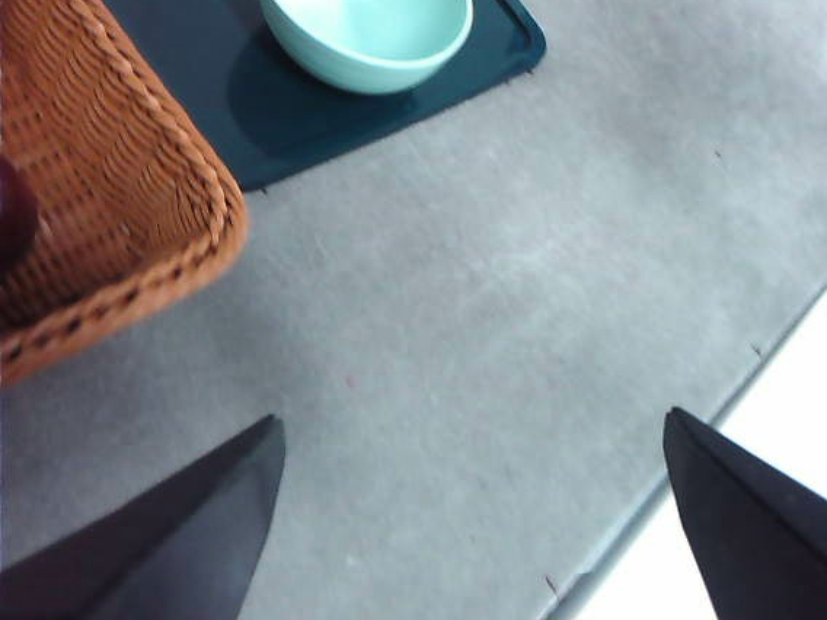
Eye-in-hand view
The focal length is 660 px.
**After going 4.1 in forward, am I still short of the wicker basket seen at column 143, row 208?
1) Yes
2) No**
1)

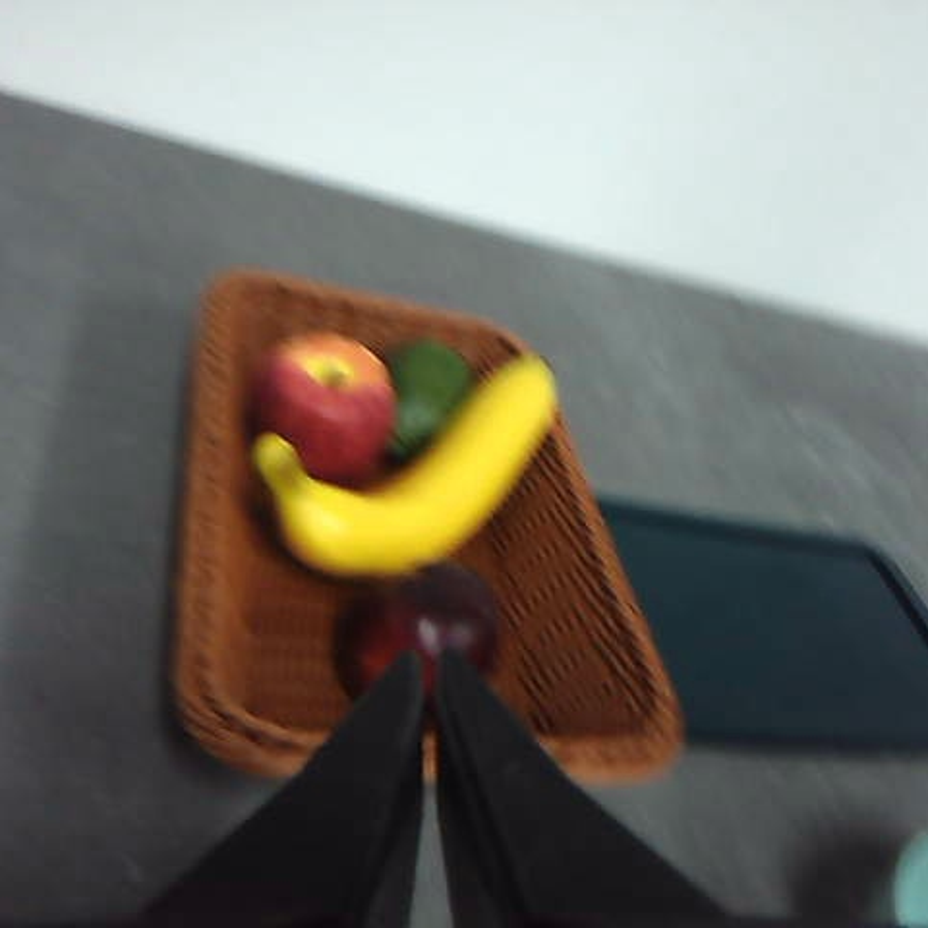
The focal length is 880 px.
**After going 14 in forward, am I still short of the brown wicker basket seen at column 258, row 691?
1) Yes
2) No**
2)

